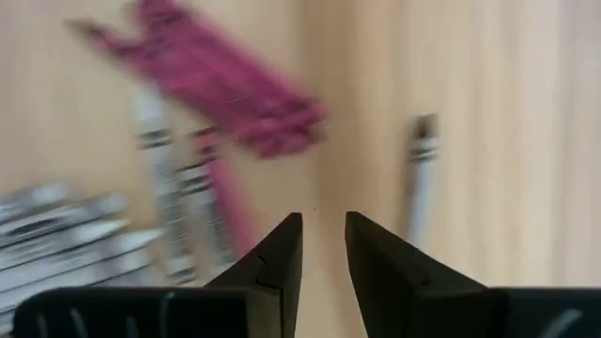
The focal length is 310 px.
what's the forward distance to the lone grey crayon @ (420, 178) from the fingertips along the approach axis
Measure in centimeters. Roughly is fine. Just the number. 5
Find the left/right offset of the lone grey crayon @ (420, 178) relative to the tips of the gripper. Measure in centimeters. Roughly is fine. right by 5
